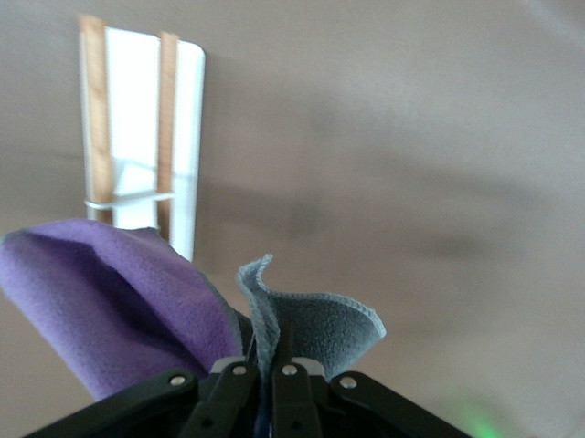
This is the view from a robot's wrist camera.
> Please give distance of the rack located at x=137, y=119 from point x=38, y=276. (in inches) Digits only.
8.8
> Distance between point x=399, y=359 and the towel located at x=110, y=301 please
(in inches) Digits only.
21.5
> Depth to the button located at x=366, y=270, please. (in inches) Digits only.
Button not visible.
